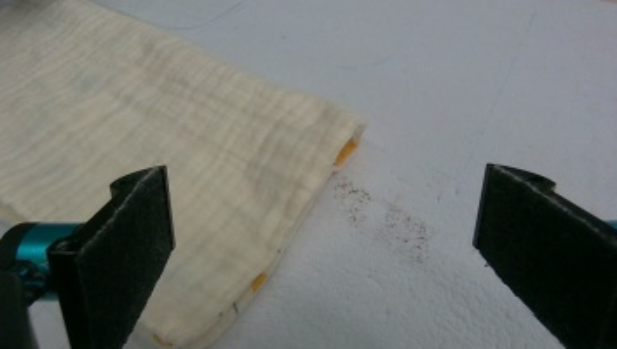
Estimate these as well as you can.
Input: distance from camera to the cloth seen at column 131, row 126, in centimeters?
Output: The depth of the cloth seen at column 131, row 126 is 20.9 centimeters.
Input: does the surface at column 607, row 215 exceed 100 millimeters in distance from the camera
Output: yes
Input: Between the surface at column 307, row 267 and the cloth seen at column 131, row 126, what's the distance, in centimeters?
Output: The direct distance between the surface at column 307, row 267 and the cloth seen at column 131, row 126 works out to 13.0 centimeters.
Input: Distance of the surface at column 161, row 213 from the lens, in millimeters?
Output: From where the picture was taken, the surface at column 161, row 213 is about 94 millimeters away.
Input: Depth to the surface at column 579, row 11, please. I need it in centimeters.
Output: From where the picture was taken, the surface at column 579, row 11 is about 30.6 centimeters away.
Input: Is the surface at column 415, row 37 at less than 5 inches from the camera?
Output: no
